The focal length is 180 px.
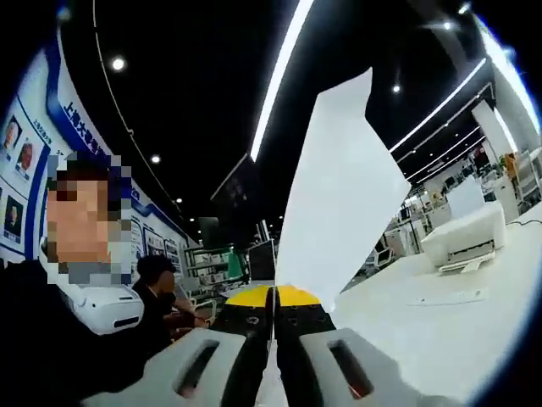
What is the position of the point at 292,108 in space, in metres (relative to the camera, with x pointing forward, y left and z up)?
(2.226, -0.292, 1.371)

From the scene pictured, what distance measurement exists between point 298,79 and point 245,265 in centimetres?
225.3

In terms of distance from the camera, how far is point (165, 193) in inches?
131.66

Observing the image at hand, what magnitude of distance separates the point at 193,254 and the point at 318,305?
552.0 cm

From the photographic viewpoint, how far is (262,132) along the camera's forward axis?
2.17 metres

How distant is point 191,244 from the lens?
5.14 metres

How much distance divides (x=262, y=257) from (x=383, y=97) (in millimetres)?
3010

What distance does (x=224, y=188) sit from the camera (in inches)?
44.93

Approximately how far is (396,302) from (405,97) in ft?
11.12

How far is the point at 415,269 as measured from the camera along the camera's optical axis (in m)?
0.61

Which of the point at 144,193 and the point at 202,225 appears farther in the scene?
the point at 144,193

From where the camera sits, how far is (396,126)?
9.177 feet

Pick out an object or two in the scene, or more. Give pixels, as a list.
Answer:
- raised sheet [338, 203]

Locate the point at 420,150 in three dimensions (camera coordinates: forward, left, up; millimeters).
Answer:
(3774, -4479, 1664)

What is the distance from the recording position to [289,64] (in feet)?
4.17

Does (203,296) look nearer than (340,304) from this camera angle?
No

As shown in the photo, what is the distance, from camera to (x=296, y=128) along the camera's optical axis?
8.653 ft

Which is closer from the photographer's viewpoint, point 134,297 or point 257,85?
point 134,297
